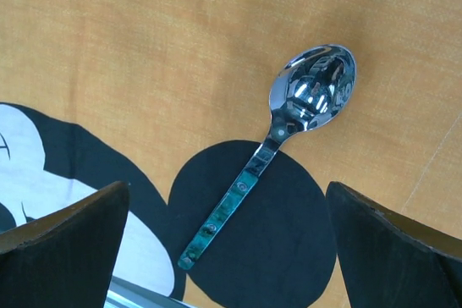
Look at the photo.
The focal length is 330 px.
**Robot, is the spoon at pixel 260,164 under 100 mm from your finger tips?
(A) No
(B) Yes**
B

